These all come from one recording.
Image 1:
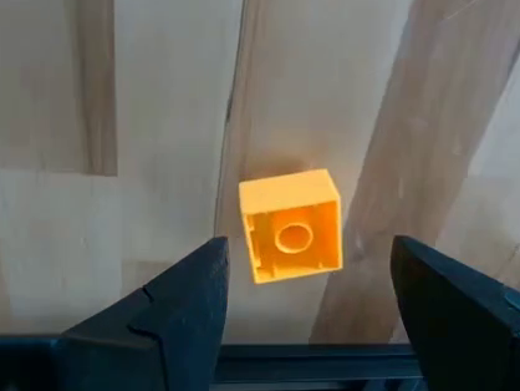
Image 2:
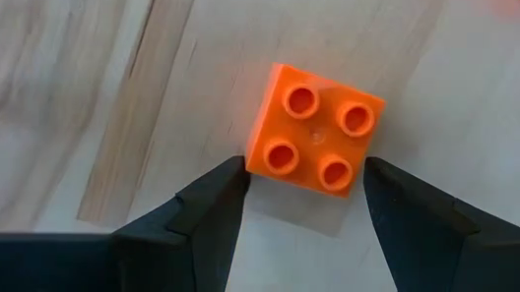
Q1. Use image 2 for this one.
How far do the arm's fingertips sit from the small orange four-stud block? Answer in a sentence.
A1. The distance separating the small orange four-stud block from the fingertips is 22 millimeters.

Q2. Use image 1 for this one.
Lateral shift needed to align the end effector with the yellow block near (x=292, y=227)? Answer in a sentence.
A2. The off-center distance of the yellow block near (x=292, y=227) from the gripper centerline is 5 millimeters to the left.

